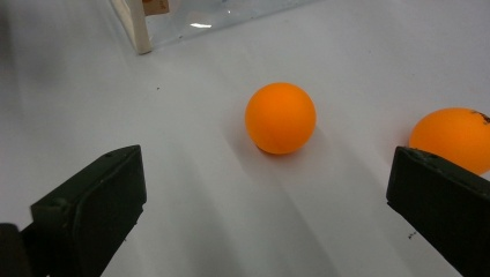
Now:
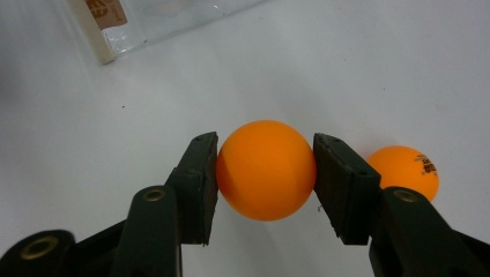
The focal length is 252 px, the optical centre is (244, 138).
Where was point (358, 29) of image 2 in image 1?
[378, 28]
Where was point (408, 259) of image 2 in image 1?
on the gripper
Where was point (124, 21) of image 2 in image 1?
[166, 10]
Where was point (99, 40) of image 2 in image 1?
[142, 28]
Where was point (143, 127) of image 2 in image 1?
[177, 106]
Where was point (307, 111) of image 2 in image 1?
[341, 92]
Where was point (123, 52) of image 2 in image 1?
[160, 44]
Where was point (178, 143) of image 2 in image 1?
[212, 120]
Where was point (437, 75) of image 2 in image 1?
[464, 63]
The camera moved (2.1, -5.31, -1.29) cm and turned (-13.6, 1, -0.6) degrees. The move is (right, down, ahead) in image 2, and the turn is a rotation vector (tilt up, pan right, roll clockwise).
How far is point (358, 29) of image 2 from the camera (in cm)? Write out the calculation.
Same point in image 1: (378, 28)
Lens distortion: small
Without the rotation = (378, 28) rotated by (13.6, -1, 0.6) degrees = (393, -50)
Shift in y = -50 - 29 = -79 px
Pixels from centre = -50 - 138 = -188 px
Depth = (focal length * move down - pixels from centre * move ahead) / shift = (252 * (-5.31) - (-188) * (-1.29)) / (-79) = (-1338.12 - 242.52) / (-79) = -1580.64 / (-79) = 20.0 cm
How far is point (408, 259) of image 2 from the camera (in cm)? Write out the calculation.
Same point in image 1: it moves with the camera, so can't triangulate
Depth by eye ≈ 5.0 cm
